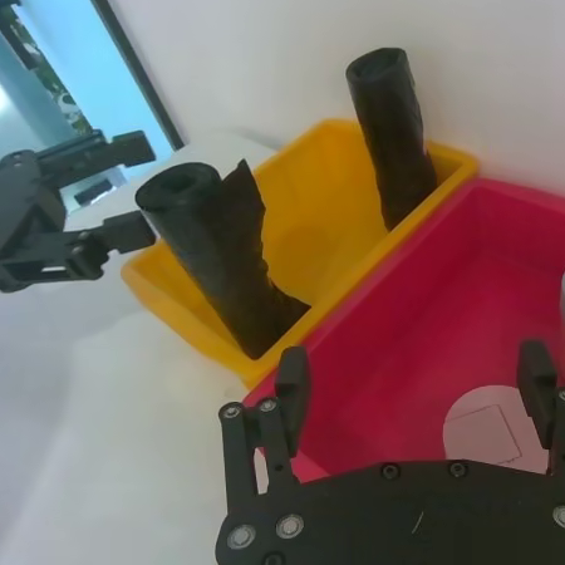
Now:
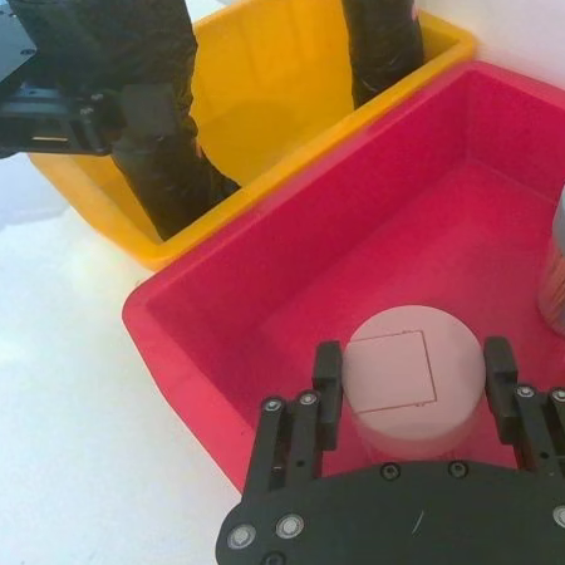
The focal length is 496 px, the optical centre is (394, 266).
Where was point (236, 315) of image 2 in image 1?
[315, 410]
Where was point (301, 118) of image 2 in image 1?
[339, 235]
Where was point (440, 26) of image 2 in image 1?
[445, 153]
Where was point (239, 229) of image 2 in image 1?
[314, 341]
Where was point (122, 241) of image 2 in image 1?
[225, 362]
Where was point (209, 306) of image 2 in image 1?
hidden
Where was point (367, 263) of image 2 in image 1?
[413, 352]
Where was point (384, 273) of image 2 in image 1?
[429, 359]
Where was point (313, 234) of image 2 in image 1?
[369, 335]
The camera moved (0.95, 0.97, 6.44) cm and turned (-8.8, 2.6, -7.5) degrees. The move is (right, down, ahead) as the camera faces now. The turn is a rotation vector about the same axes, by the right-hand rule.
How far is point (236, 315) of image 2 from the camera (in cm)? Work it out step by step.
Match in image 1: (315, 410)
Lens distortion: small
Corrected for the turn = (315, 410) rotated by (8.8, -2.6, 7.5) degrees = (282, 319)
Disparity in x = 282 - 236 = 46 px
Pixels from centre = 282 - 394 = -112 px
Depth = (focal length * move right - pixels from centre * move ahead) / disparity = (496 * 0.95 - (-112) * 6.44) / 46 = (471.2 - (-721.28)) / 46 = 1192.48 / 46 = 25.9 cm
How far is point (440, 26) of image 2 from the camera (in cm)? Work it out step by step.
Match in image 1: (445, 153)
Lens distortion: small
Corrected for the turn = (445, 153) rotated by (8.8, -2.6, 7.5) degrees = (444, 77)
Disparity in y = 77 - 26 = 51 px
Pixels from centre = 77 - 266 = -189 px
Depth = (focal length * move down - pixels from centre * move ahead) / disparity = (496 * 0.97 - (-189) * 6.44) / 51 = (481.12 - (-1217.16)) / 51 = 1698.28 / 51 = 33.3 cm
